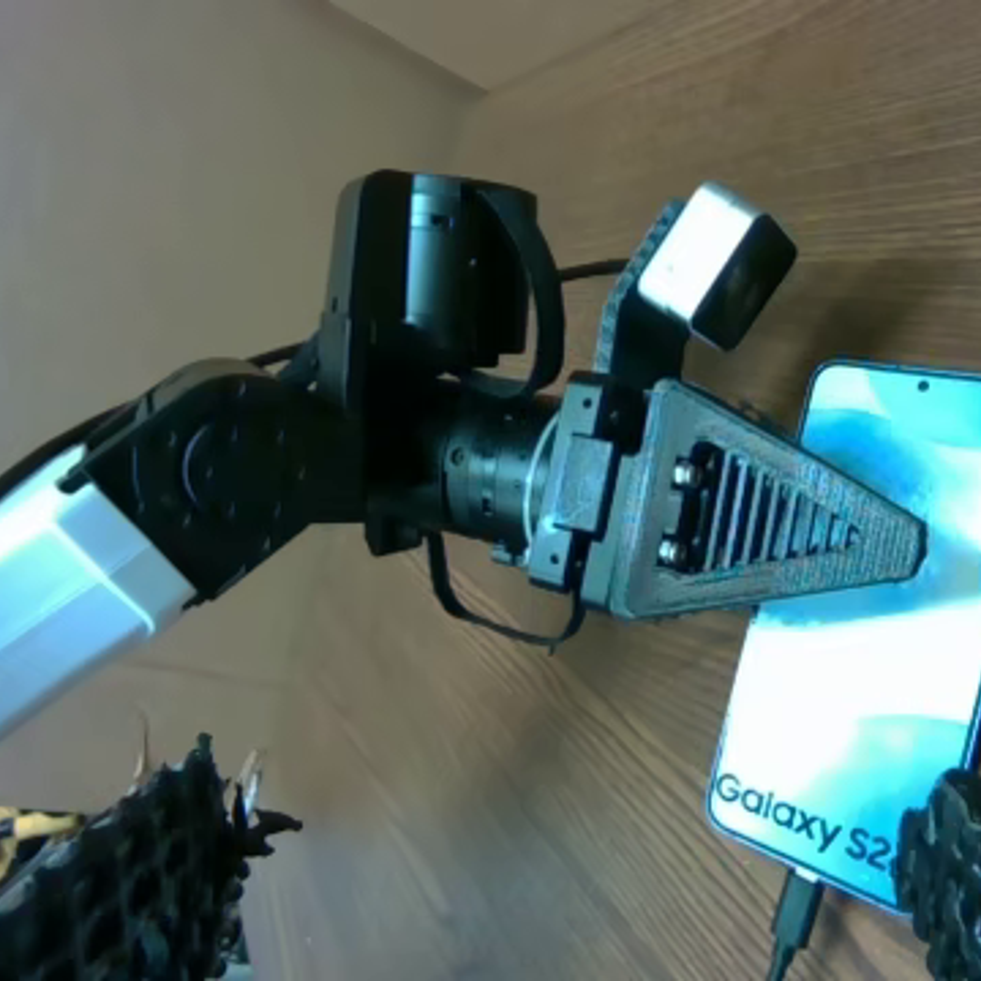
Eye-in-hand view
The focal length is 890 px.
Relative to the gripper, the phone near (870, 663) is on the right.
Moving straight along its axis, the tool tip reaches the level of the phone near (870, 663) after 16.2 cm.
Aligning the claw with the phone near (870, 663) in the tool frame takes 8.5 cm to the right and 9.7 cm down.
